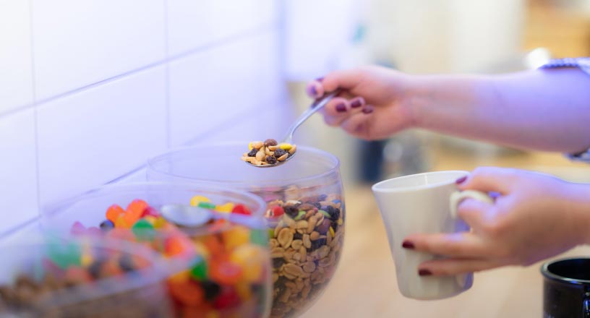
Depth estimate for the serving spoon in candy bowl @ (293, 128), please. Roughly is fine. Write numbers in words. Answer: Forty inches
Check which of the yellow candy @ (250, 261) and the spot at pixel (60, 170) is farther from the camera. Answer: The spot at pixel (60, 170)
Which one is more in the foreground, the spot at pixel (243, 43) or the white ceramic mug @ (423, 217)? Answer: The white ceramic mug @ (423, 217)
